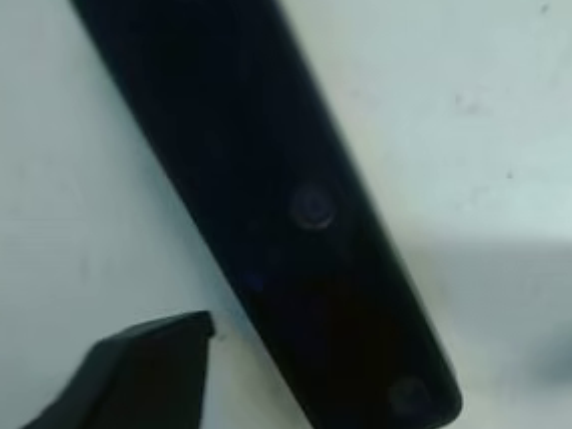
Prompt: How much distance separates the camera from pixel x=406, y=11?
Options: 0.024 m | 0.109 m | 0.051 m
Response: 0.109 m

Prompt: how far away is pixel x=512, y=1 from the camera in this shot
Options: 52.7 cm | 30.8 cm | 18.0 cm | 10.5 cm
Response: 10.5 cm

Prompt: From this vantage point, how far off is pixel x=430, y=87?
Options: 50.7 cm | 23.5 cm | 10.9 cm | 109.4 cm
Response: 10.9 cm

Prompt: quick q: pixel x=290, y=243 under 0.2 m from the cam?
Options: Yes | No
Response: Yes

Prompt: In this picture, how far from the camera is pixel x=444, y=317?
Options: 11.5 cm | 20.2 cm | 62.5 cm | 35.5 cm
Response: 11.5 cm

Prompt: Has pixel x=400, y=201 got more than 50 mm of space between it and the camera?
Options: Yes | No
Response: Yes

